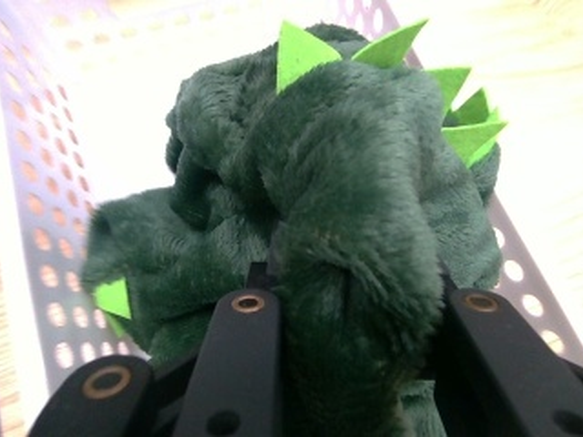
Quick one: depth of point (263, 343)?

6.4 cm

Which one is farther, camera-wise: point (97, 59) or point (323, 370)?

point (97, 59)

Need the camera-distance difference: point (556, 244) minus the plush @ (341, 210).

14.5 cm

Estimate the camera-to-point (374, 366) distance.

7.0 cm

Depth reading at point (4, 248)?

12.8 cm

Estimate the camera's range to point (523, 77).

25.3 cm

